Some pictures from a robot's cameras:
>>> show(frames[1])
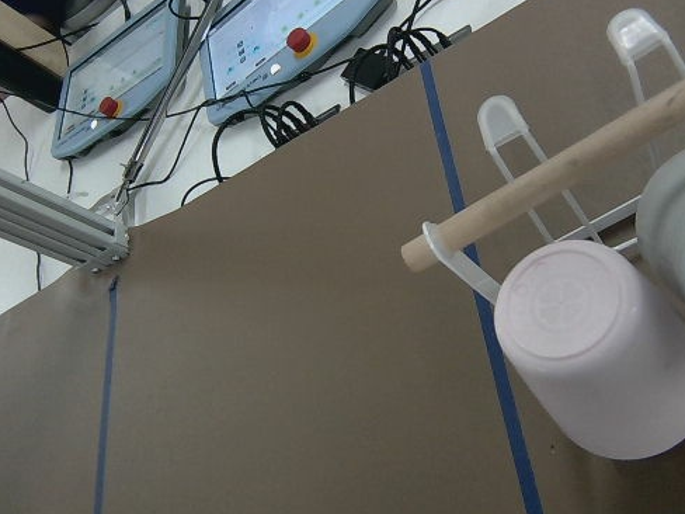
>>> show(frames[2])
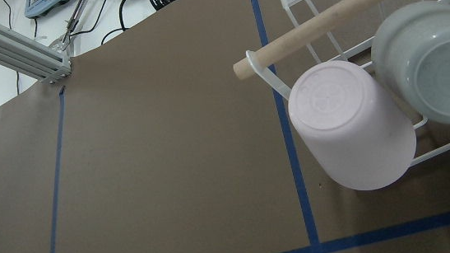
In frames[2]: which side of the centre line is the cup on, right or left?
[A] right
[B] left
A
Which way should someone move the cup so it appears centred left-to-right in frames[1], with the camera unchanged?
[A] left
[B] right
A
